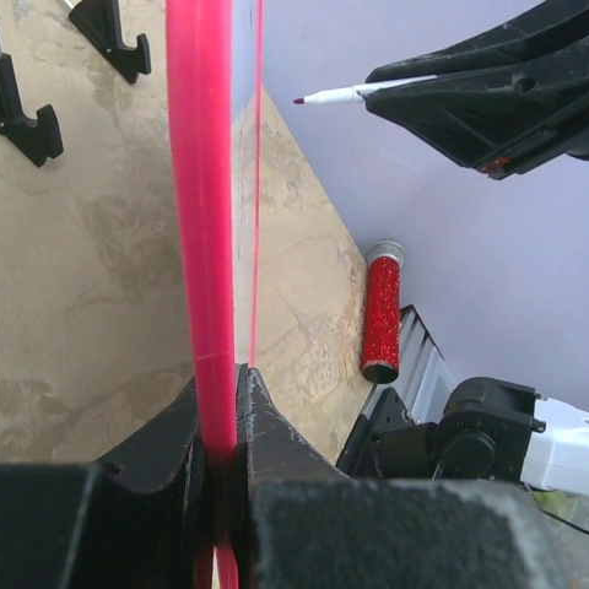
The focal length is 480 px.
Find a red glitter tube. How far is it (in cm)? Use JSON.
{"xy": [384, 313], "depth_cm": 57.3}
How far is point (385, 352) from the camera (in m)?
0.529
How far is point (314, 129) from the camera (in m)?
0.652
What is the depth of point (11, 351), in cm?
25.5
